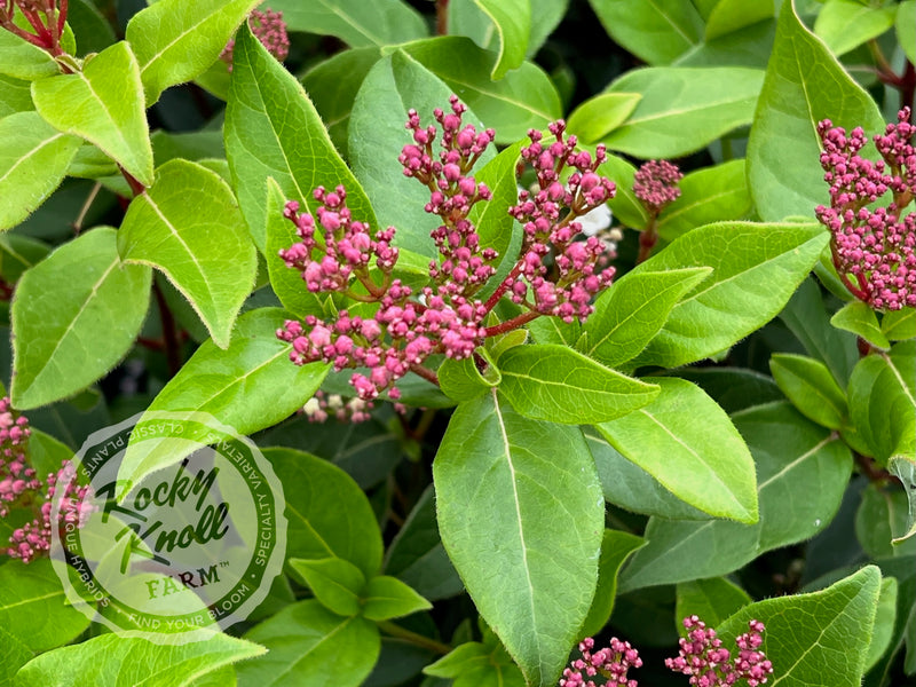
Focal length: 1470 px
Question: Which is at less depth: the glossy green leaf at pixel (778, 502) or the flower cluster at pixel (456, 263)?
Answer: The flower cluster.

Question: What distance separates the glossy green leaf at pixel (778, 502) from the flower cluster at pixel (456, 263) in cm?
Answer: 10.2 cm.

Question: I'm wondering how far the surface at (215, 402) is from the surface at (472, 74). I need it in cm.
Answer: 11.9 cm.

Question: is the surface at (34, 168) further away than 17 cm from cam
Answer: Yep.

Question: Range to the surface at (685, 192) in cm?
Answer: 33.8 cm.

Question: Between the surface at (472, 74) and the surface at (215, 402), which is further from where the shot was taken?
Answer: The surface at (472, 74).

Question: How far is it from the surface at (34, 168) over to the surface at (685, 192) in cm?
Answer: 14.5 cm.

